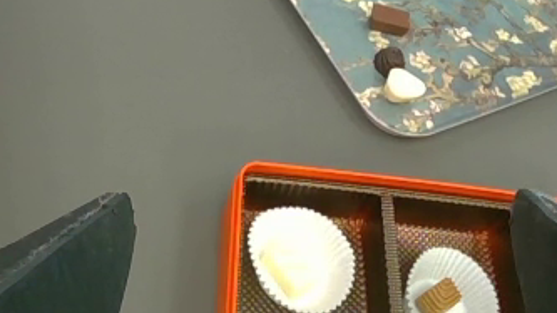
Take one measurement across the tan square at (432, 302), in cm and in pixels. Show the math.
Physical span ≈ 3.1 cm
Edges: (419, 312), (455, 287)
Span in pixels = √((455 - 419)² + (312 - 287)²) = 44 px
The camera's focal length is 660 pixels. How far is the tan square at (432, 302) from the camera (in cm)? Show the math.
Distance = focal length × physical span / span in pixels = 660 × 3.1 / 44 = 46.5 cm
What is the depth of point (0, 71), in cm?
47.5
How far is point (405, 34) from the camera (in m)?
0.617
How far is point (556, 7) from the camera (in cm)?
71.0
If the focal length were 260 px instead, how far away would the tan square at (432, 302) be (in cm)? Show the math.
Distance = focal length × physical span / span in pixels = 260 × 3.1 / 44 = 18.3 cm
